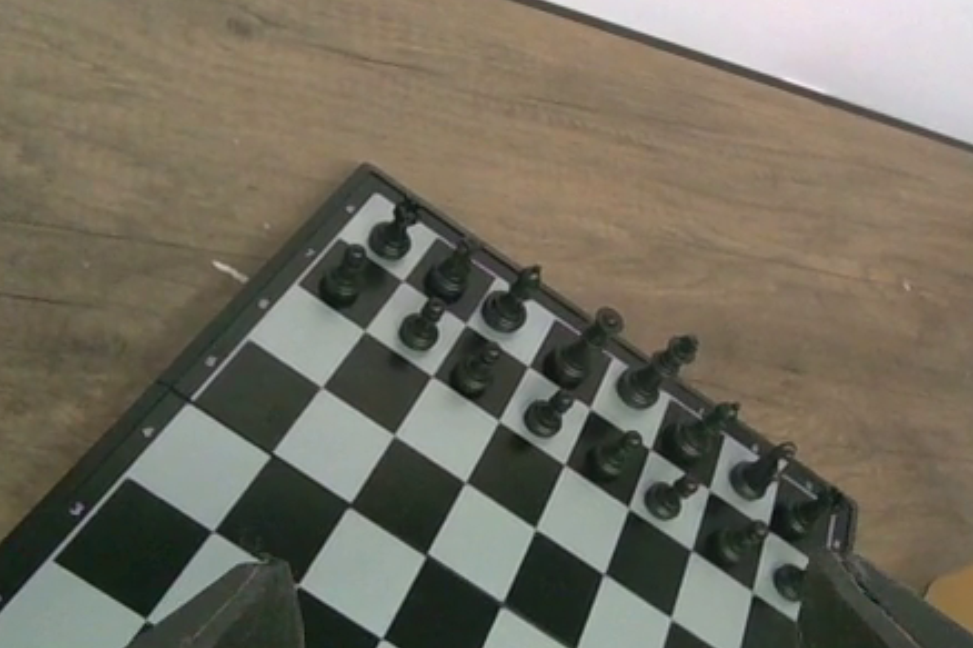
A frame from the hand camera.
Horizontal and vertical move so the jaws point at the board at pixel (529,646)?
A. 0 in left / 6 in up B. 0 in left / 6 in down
B
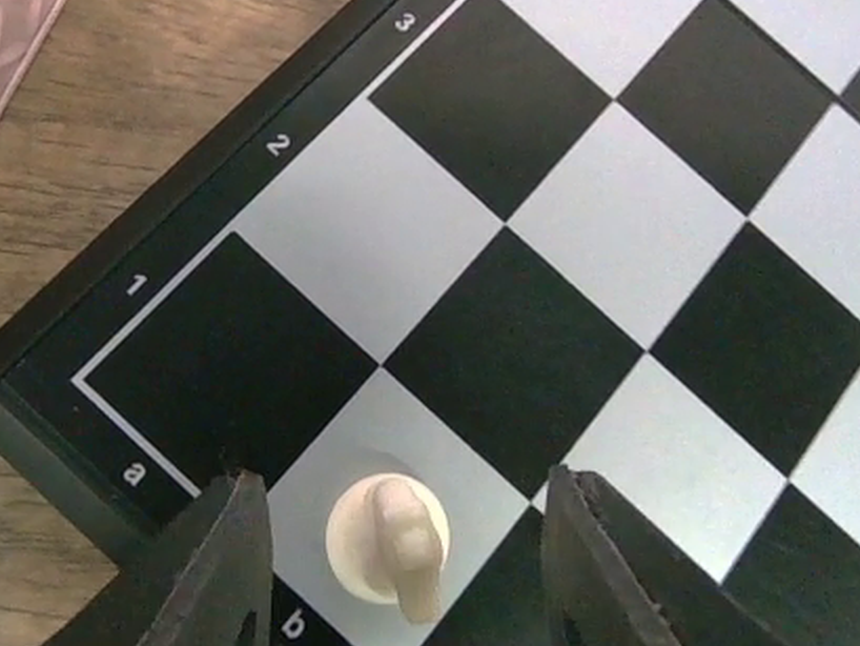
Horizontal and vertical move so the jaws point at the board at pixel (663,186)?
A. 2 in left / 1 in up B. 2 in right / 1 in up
B
